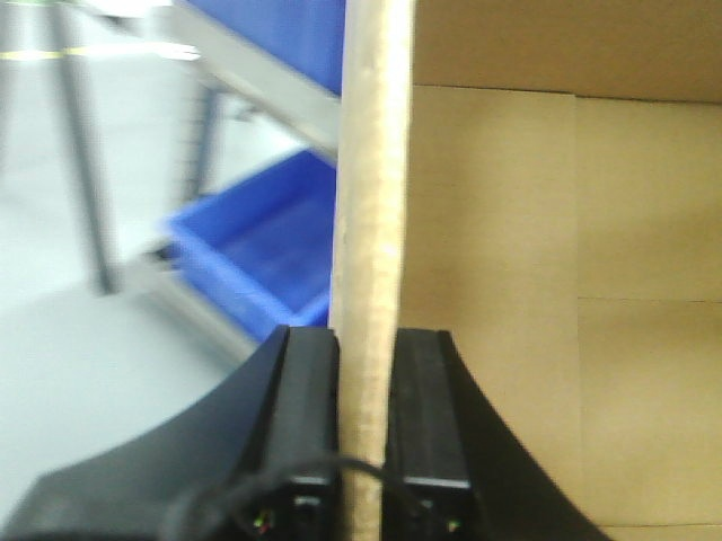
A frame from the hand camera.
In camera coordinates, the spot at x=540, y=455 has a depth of 0.301 m.
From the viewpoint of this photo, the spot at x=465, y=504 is 0.072 m away.
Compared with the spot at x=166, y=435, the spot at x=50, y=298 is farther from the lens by 1.290 m.
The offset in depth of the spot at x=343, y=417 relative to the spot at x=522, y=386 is -0.217 m.
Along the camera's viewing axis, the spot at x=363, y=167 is 0.091 m out.
